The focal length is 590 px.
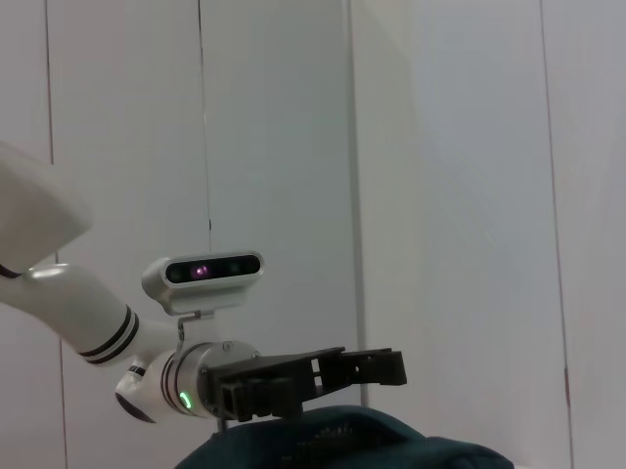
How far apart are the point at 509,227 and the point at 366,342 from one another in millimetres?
695

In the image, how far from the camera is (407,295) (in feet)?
3.762

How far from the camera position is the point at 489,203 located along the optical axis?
0.837 meters

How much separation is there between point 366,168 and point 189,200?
444 millimetres

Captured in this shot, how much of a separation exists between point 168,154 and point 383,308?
63.8 cm

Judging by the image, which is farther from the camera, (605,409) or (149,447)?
(149,447)

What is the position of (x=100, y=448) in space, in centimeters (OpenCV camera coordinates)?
(-53.3, 51.6, 145.1)

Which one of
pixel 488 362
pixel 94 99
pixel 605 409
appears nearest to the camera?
pixel 605 409

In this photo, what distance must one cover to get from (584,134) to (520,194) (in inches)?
5.21

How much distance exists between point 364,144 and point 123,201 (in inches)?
23.52

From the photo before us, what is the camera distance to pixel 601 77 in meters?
0.620

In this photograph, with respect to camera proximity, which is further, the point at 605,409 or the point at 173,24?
the point at 173,24

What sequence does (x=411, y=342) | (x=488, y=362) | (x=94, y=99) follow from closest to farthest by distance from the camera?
(x=488, y=362) → (x=411, y=342) → (x=94, y=99)

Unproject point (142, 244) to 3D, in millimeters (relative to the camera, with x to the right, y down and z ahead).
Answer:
(-433, 20, 1449)

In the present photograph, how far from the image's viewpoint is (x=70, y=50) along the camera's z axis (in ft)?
4.645

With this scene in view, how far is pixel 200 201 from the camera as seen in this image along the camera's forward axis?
145.3cm

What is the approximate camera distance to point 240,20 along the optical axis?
1.435 m

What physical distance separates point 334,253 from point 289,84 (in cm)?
43.0

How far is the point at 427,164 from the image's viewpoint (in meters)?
1.019

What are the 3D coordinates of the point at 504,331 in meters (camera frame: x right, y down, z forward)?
(0.254, 0.131, 0.819)

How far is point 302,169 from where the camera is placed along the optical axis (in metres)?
1.464

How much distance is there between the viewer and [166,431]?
1.460 metres

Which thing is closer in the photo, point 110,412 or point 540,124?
point 540,124
